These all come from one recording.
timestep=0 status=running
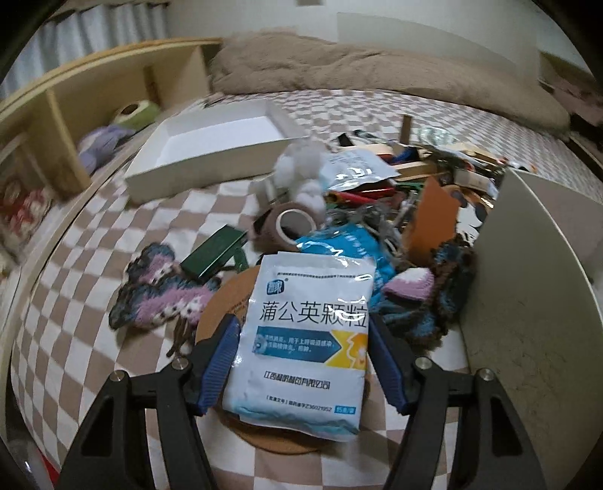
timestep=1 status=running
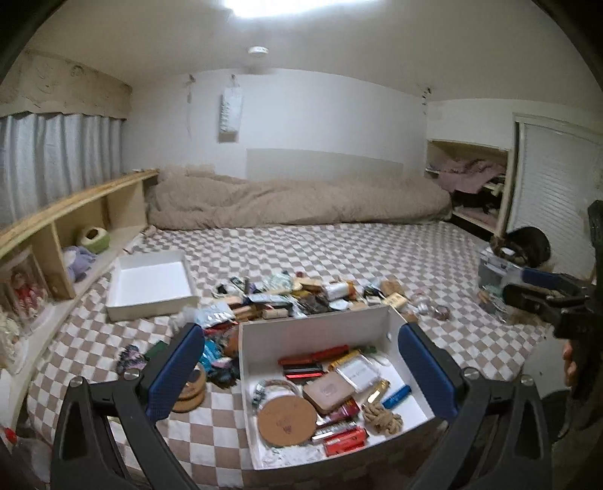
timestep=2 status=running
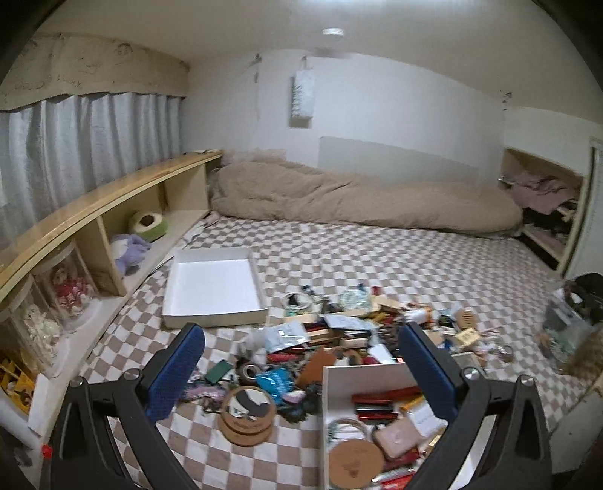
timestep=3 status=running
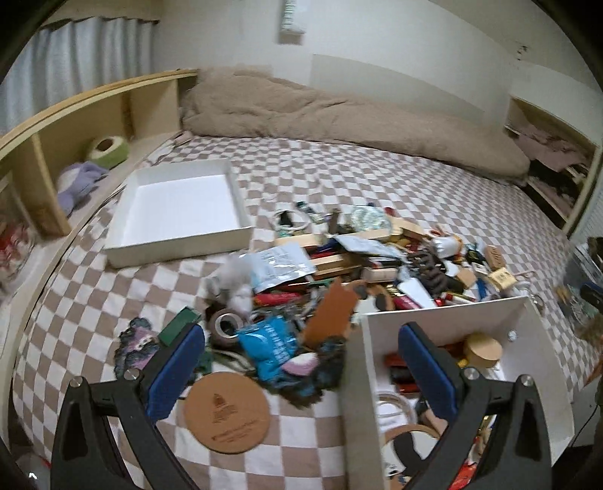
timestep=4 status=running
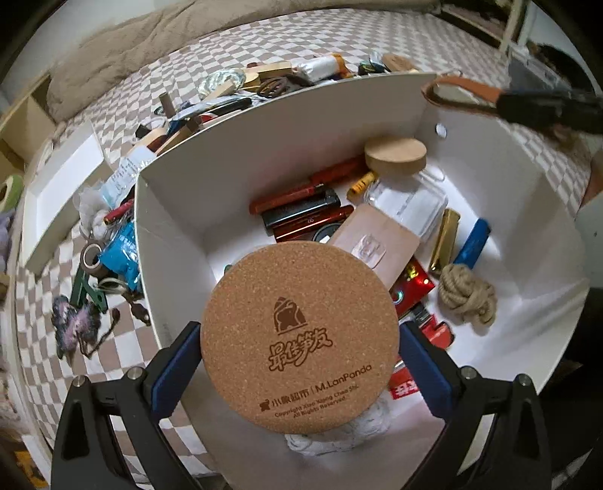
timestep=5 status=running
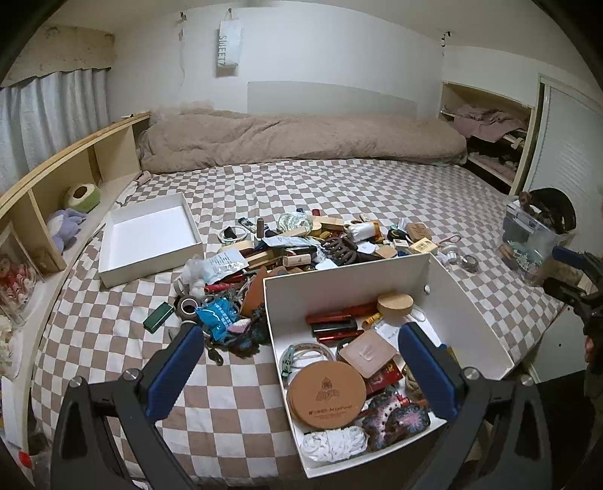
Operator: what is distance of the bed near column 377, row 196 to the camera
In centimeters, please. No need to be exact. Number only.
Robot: 80
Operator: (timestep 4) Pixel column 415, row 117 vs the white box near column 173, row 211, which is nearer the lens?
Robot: white box near column 173, row 211
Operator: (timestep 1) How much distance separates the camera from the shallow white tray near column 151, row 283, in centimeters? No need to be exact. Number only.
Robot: 65
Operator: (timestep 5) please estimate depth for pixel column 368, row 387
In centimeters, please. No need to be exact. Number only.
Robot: 28
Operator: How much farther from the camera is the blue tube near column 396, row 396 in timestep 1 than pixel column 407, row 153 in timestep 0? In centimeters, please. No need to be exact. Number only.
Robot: 8
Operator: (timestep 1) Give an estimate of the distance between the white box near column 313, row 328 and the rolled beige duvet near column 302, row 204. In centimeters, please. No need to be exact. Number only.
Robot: 92
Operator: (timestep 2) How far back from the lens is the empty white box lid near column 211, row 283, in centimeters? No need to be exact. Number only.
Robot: 67
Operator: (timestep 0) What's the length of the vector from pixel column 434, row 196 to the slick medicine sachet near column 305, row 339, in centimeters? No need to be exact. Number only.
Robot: 18
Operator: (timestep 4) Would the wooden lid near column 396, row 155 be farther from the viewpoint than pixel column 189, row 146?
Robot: Yes
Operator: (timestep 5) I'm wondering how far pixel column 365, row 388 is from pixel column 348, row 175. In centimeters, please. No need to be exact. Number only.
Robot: 87
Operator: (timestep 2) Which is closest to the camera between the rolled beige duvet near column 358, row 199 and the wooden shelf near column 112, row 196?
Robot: wooden shelf
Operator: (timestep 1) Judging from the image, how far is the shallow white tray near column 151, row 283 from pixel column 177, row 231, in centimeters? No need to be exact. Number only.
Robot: 49
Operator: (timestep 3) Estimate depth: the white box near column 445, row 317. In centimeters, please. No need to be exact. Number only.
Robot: 21
